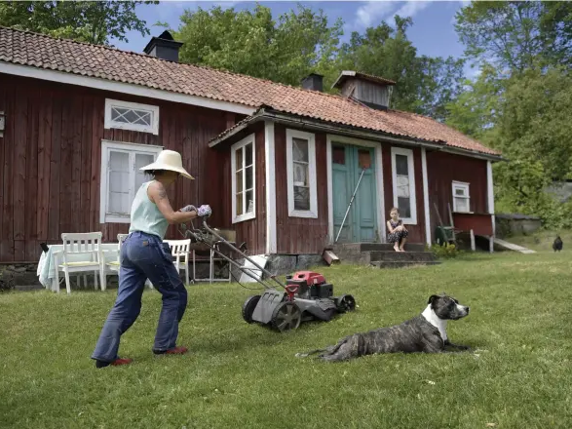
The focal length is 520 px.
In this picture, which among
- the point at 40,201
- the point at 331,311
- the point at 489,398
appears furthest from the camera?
the point at 40,201

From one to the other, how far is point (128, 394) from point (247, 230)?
807 cm

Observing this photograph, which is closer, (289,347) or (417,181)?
(289,347)

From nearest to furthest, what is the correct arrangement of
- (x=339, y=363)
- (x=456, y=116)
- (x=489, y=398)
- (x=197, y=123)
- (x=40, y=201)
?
(x=489, y=398), (x=339, y=363), (x=40, y=201), (x=197, y=123), (x=456, y=116)

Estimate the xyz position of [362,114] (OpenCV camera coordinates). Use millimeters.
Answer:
(2279, -2958, 15535)

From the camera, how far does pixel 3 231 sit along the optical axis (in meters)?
10.2

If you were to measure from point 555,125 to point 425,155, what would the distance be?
1464 cm

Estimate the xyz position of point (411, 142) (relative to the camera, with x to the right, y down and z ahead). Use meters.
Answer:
(3.17, -1.81, 13.25)

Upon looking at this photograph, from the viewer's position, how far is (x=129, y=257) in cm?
468

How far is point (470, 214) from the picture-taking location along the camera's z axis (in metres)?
16.2

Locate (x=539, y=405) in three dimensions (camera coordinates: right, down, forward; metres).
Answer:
(1.51, 1.14, 3.14)

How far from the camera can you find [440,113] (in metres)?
38.9

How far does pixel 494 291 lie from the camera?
24.2 feet

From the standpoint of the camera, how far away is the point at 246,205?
1200 cm

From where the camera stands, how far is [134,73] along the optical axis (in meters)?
12.2

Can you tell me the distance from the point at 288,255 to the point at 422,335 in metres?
6.71

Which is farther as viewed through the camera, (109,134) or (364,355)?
(109,134)

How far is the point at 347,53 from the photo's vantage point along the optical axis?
126 feet

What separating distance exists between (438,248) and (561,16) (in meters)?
25.9

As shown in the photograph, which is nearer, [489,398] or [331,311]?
[489,398]

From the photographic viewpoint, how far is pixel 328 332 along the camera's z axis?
5.59m

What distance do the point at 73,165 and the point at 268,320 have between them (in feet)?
23.9

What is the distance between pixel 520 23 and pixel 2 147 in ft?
108
